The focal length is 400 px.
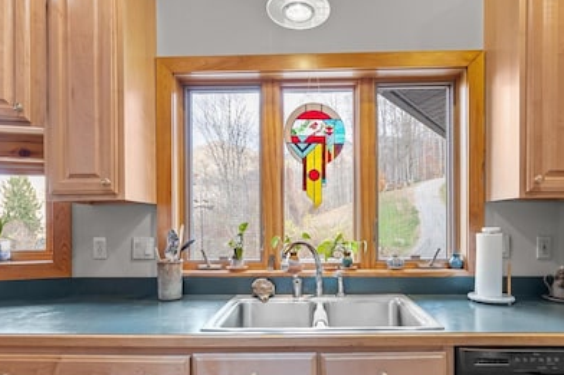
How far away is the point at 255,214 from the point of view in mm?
2121

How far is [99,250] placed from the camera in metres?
2.05

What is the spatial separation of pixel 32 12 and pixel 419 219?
197 centimetres

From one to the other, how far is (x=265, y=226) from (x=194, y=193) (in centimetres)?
42

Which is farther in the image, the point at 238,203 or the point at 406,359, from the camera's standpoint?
the point at 238,203

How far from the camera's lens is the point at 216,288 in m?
1.97

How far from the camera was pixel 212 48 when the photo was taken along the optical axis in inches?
82.6

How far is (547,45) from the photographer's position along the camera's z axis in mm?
1601

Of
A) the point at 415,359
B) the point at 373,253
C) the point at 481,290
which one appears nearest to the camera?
the point at 415,359

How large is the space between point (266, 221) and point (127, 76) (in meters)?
0.92

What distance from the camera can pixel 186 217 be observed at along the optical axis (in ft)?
7.00

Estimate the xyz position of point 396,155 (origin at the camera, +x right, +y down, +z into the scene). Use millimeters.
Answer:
(603, -160, 2080)

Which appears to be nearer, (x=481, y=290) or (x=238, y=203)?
(x=481, y=290)

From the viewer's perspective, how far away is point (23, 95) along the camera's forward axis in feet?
5.78

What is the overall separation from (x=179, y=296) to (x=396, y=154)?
1.31 metres

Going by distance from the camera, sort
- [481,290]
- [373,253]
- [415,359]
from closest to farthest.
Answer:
[415,359]
[481,290]
[373,253]

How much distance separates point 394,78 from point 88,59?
1422mm

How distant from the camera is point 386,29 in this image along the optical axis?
203 centimetres

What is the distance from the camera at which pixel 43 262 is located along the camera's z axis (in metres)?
2.03

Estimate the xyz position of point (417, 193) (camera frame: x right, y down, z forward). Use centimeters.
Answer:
(72, 3, 206)

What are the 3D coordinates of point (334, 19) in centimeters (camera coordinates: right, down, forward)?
(27, -83, 206)

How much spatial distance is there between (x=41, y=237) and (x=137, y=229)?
0.49 metres
